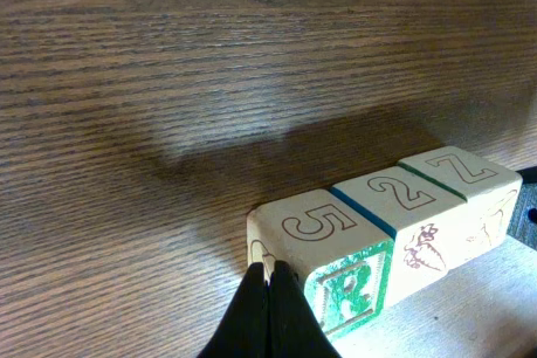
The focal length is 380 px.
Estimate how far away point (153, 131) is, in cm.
9.0
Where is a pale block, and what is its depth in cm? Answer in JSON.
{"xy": [309, 231], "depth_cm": 10.2}
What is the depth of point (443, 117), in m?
0.145
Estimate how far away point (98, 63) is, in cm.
7.9
